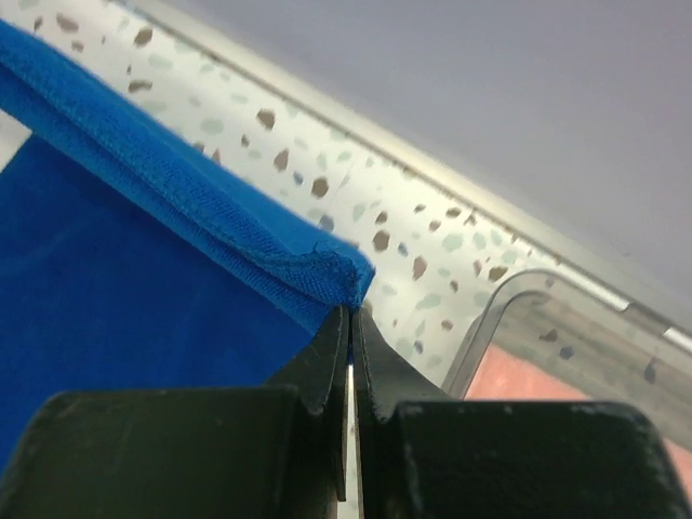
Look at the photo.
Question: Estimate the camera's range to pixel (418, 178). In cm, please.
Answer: 39.5 cm

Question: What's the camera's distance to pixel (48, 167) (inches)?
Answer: 13.1 in

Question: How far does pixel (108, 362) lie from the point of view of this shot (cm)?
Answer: 31.3 cm

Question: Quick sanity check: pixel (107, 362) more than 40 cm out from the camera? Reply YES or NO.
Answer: NO

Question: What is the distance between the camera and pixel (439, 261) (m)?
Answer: 0.381 m

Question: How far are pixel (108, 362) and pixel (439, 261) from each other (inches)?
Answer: 10.9 in

